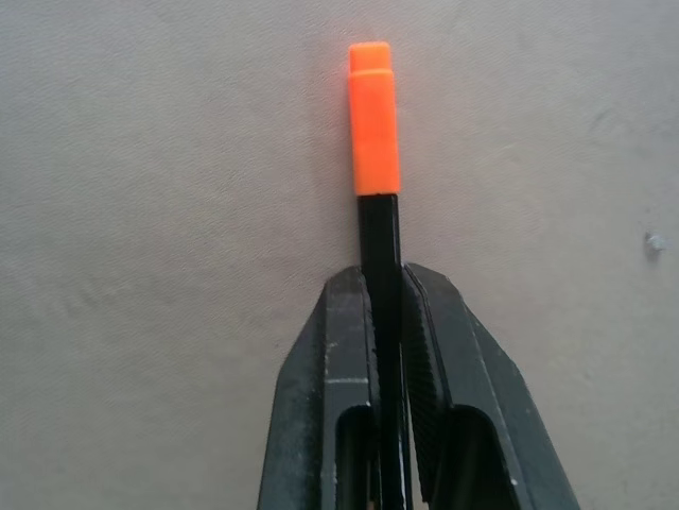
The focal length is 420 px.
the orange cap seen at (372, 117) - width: 1.1 centimeters
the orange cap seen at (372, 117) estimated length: 3.5 centimeters
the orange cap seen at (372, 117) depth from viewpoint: 9.7 centimeters
